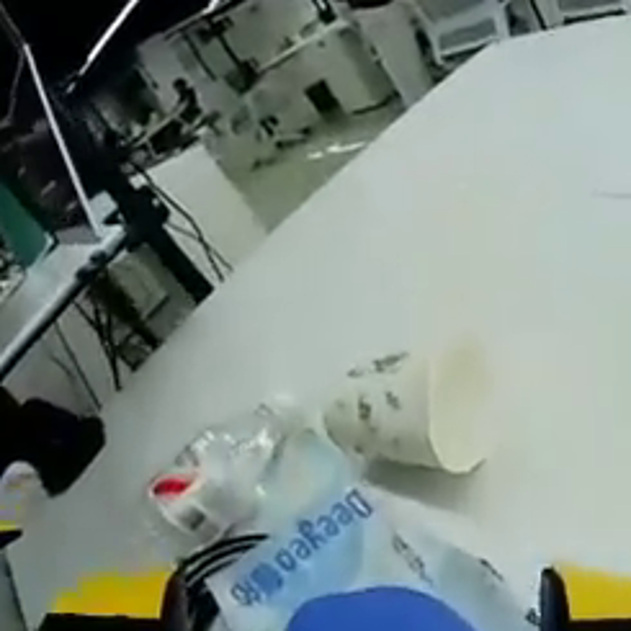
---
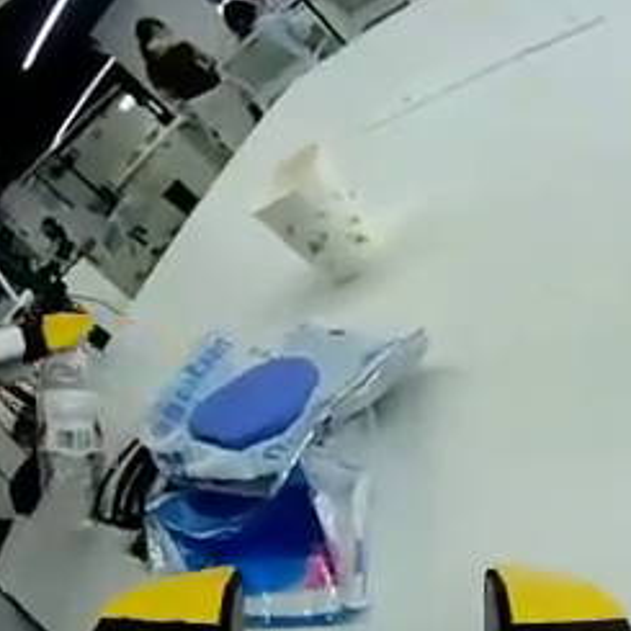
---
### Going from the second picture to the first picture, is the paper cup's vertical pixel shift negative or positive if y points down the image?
positive

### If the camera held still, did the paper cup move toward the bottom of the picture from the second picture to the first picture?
yes

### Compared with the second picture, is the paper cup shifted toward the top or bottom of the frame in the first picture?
bottom

